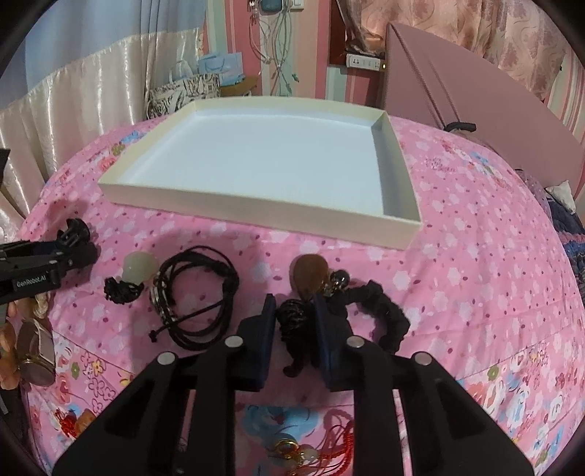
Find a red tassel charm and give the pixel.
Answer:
[311, 446]

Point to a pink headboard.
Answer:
(475, 102)

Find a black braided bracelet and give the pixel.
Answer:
(387, 311)

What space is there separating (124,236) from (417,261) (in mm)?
265

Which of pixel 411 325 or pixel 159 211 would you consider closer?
pixel 411 325

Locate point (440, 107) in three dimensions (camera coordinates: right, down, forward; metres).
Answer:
(0.617, -0.555, 0.672)

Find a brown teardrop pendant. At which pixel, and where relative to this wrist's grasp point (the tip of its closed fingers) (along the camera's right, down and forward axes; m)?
[309, 275], offset (0.009, -0.014, 0.014)

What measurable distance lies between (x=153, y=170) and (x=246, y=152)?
0.414ft

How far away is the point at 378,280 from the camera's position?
151 mm

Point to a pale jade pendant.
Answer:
(140,267)

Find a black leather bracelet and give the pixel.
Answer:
(197, 297)

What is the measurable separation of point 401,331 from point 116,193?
0.287 meters

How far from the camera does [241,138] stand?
275mm

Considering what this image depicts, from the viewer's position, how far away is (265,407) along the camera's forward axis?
9.9cm

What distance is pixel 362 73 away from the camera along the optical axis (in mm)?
741

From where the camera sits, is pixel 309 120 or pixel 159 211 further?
pixel 309 120

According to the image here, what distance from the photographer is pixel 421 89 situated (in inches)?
25.23

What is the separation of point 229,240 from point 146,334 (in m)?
0.097

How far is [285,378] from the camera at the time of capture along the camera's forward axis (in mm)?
111

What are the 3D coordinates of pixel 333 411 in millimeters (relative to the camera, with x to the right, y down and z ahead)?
(22, 95, 98)

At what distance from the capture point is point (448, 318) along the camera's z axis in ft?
0.420

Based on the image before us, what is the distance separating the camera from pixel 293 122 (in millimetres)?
305
